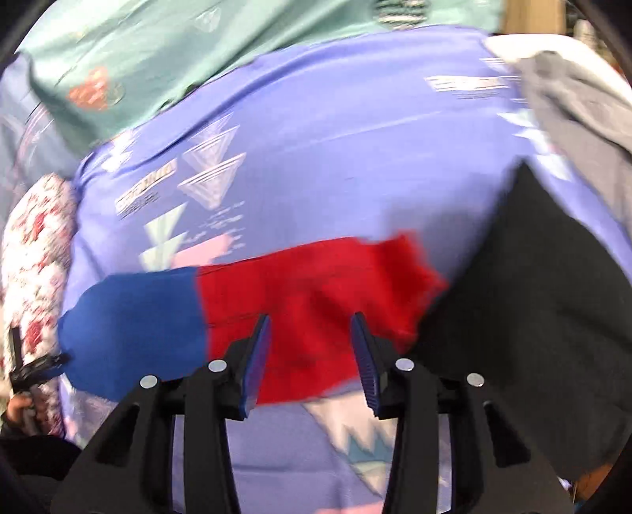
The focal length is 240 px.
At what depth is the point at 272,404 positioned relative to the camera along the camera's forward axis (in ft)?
0.632

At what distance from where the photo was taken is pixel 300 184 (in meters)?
0.263

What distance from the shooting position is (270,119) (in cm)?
30.7

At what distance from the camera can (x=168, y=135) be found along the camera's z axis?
0.366m

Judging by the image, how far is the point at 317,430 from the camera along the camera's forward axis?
0.579 ft

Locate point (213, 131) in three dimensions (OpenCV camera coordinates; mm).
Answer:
(-161, -209, 332)

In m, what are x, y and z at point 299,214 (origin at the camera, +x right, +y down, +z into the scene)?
(-0.013, -0.047, 0.251)

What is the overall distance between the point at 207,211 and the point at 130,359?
234mm

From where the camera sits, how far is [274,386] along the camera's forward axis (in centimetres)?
20.0

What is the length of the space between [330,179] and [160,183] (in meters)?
0.283

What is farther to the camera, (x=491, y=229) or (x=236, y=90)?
(x=236, y=90)

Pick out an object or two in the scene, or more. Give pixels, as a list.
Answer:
- mint sheet [177, 51]
- black cloth [533, 316]
- grey garment [581, 131]

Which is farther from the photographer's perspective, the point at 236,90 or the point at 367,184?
the point at 236,90

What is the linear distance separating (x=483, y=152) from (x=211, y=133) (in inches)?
15.56

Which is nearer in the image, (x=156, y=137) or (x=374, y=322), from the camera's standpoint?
(x=374, y=322)

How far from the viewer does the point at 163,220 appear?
0.305 metres

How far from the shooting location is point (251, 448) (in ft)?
0.577

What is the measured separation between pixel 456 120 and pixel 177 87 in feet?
1.757
